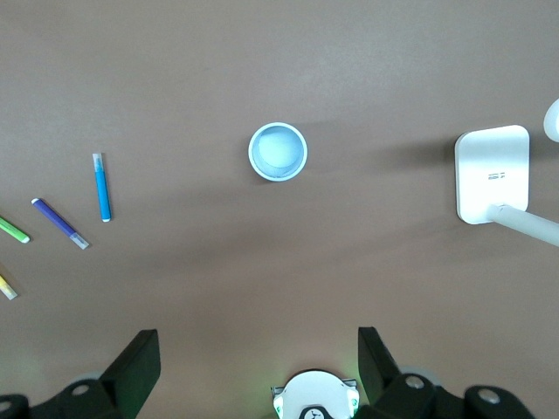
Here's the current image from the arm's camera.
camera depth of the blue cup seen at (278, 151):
59.7 cm.
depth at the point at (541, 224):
47.5 cm.
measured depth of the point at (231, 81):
58.5 cm.
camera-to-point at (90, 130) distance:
61.8 cm.
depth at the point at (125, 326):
72.6 cm.
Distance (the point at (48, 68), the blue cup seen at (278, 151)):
43.3 cm.
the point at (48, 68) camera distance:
59.3 cm.
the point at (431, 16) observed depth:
54.4 cm.
